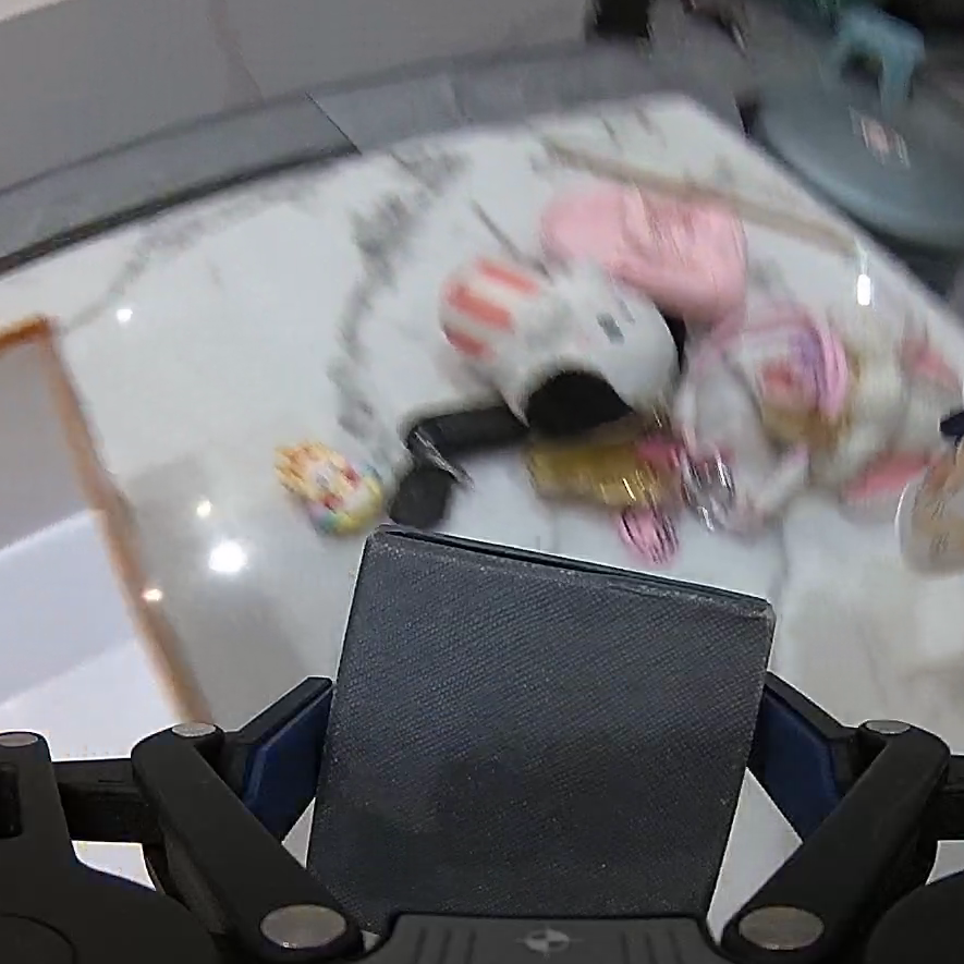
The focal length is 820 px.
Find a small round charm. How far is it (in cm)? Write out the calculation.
Location: (329, 484)
Edge pixels: (300, 508), (357, 461)
Apparent size = √((357 − 300)² + (508 − 461)²) = 74 px
Actual size ≈ 3.2 cm
Distance from the camera = focal length × actual size / apparent size = 820 × 3.2 / 74 = 35.5 cm
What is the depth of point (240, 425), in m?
0.37
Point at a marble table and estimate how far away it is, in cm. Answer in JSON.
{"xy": [236, 337], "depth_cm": 40.4}
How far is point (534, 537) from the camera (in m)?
0.36
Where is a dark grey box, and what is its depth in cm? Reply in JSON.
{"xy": [541, 729], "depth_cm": 12.9}
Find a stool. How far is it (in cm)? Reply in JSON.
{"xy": [868, 141], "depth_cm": 65.6}
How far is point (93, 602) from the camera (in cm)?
30.1
